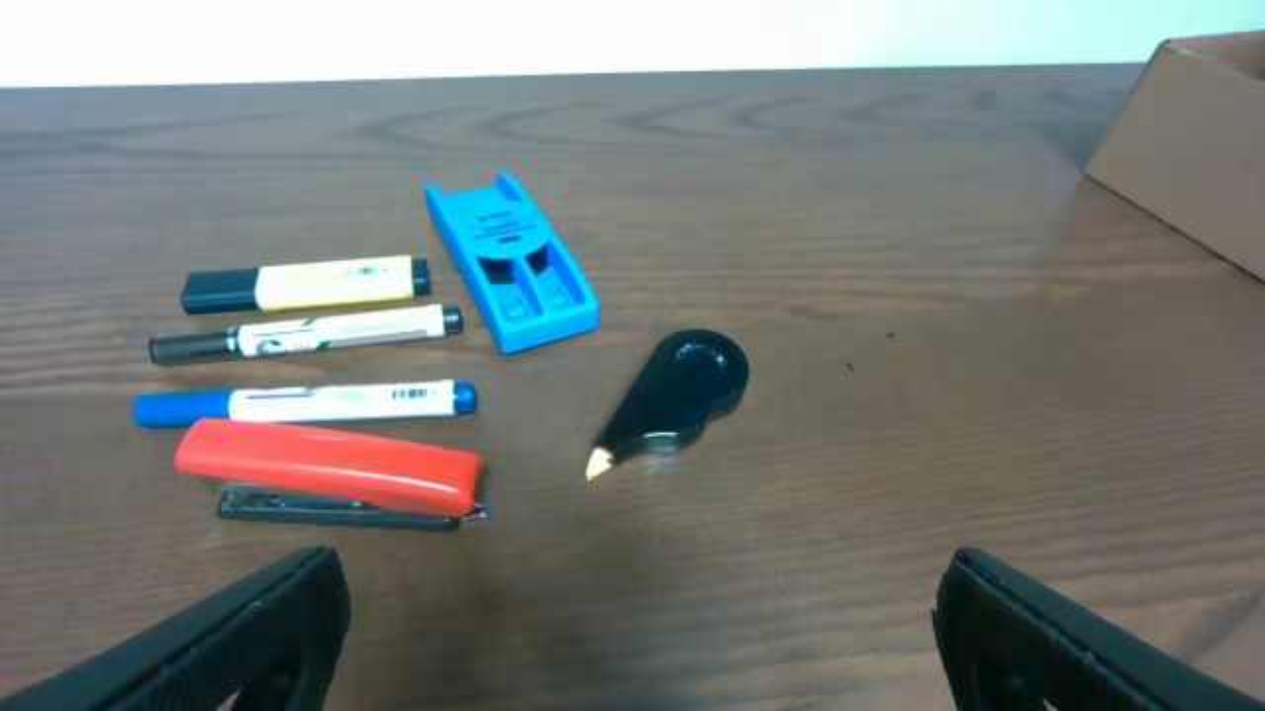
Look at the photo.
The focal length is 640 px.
which is deeper the blue case at (516,263) or the blue-capped marker at (445,397) -> The blue case
how far away is the yellow highlighter at (279,287) from the camera in this shot
In centimeters, please. -> Approximately 32.0 cm
Does a 7.5 cm opening suffice to grasp the blue case at (516,263) across its width? -> Yes
How far is the blue-capped marker at (445,397) away from the yellow highlighter at (279,287), in centimeters? -> Approximately 11.7 cm
